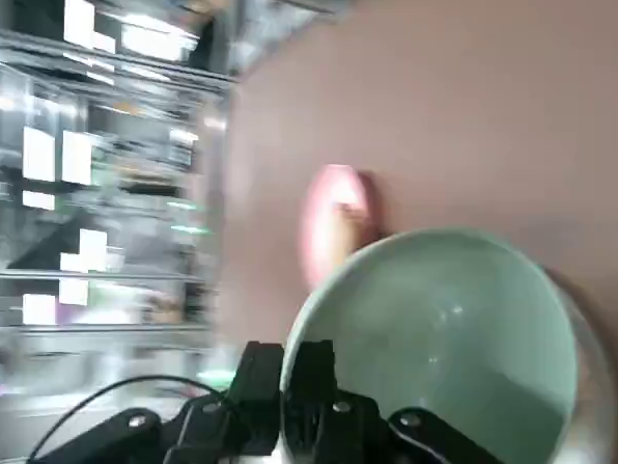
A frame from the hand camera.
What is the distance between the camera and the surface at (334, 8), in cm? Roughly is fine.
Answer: 66
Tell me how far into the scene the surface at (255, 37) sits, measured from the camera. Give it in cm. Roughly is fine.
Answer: 134
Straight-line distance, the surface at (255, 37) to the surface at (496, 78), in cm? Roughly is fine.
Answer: 118
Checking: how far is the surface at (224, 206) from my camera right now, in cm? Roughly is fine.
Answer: 184
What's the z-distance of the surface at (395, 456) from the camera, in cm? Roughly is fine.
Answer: 9
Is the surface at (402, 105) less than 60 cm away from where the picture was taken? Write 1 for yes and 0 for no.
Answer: 1
